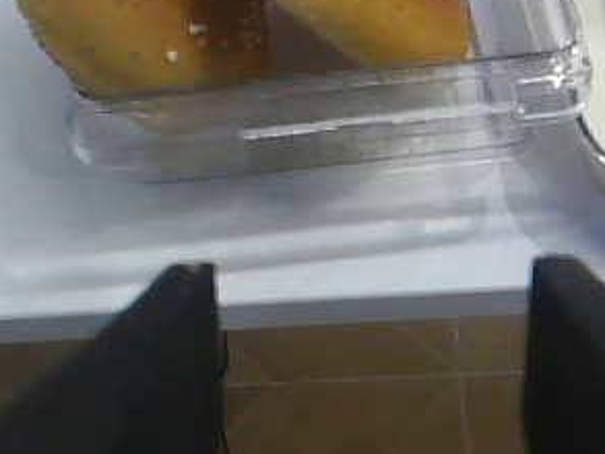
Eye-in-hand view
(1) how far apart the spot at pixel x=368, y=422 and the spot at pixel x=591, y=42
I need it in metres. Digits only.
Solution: 0.781
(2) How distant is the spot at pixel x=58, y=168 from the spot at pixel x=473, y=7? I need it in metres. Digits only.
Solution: 0.141
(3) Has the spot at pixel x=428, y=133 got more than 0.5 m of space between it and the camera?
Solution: Nope
